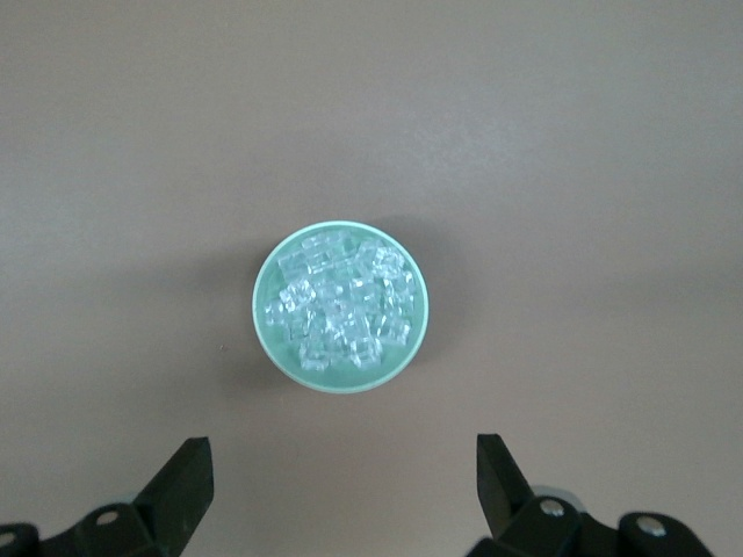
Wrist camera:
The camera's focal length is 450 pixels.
(1) Which direction, left or right, aligns the end effector with the pale green bowl near [344, 377]?
A: right
B: left
Solution: B: left
(2) tcp to the pale green bowl near [344, 377] along the approach axis, how far
A: 8 cm
B: 20 cm
C: 31 cm
D: 12 cm
Solution: B: 20 cm
